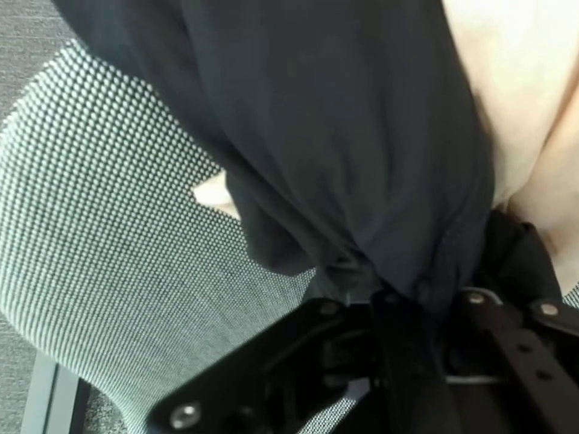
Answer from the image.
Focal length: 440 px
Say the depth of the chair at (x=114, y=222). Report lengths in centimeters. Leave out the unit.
17.4
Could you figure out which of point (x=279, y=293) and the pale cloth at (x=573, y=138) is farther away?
point (x=279, y=293)
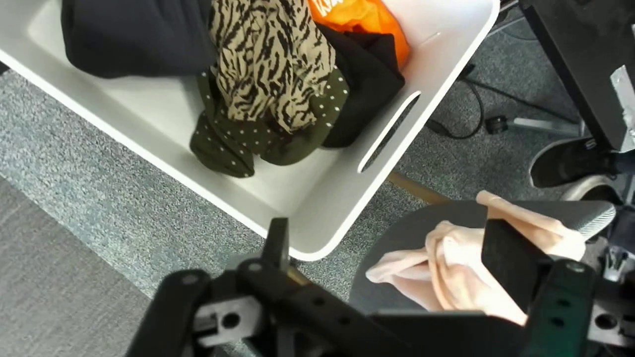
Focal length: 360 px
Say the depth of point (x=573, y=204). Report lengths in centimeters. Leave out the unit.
44.1
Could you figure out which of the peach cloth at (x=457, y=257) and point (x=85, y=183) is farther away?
point (x=85, y=183)
